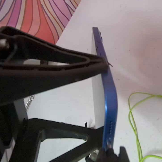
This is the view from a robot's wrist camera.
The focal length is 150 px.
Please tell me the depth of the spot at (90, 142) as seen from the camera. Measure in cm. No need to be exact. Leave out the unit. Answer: 15
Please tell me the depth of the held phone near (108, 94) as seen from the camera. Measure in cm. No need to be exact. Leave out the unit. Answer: 9
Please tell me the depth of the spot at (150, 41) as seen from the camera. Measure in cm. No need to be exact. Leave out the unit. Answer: 25
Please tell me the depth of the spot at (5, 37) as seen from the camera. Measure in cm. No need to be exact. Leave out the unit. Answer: 11
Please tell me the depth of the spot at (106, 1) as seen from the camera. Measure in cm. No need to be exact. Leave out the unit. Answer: 42
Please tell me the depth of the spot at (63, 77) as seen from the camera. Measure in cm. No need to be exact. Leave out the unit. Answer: 9
